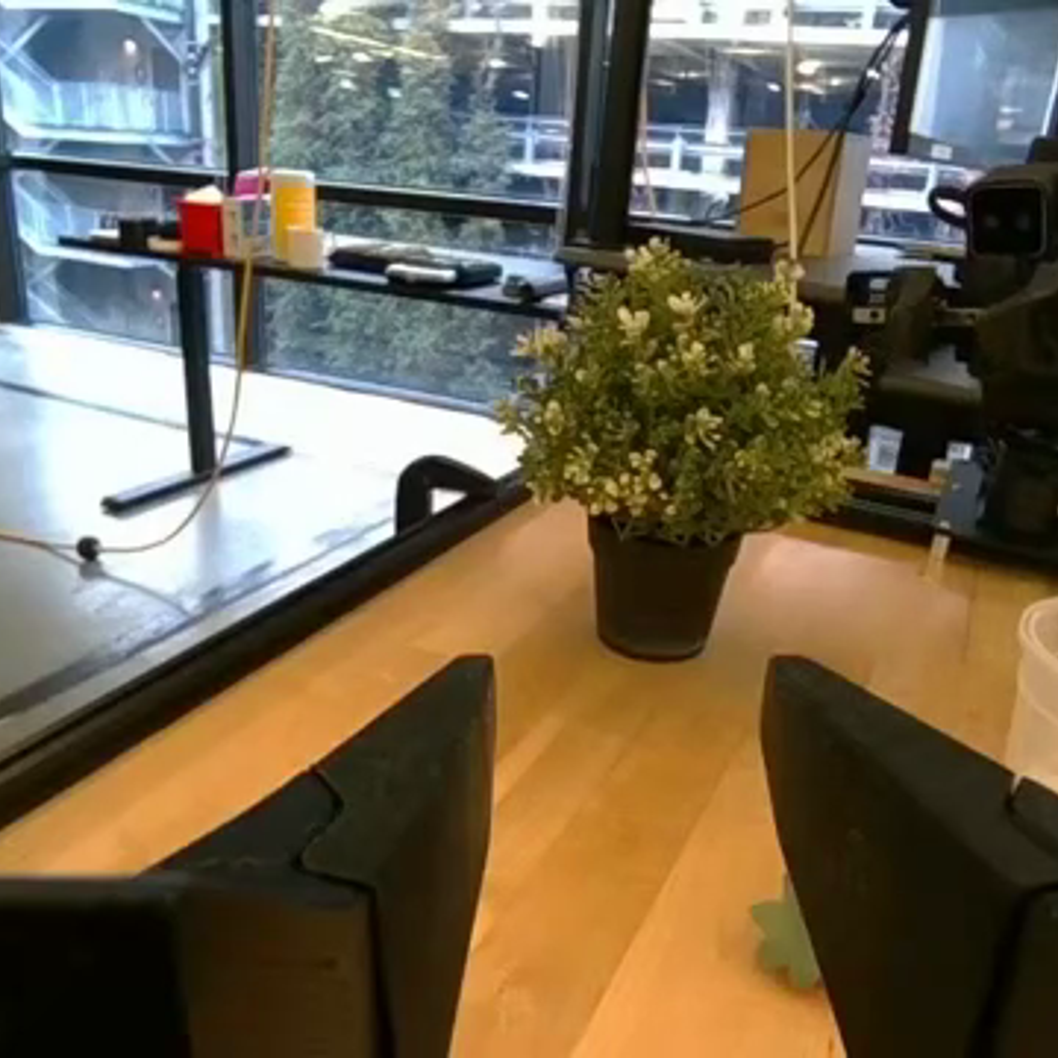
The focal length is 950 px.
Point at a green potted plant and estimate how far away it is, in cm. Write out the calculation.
Location: (674, 412)
Endpoints: (582, 289), (753, 529)
Apparent size = √((753 - 582)² + (529 - 289)²) = 295 px
Physical size ≈ 14.8 cm
Distance = focal length · physical size / apparent size = 950 · 14.8 / 295 = 47.7 cm
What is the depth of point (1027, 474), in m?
0.69
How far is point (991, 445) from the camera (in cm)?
71.4
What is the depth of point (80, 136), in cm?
428.1
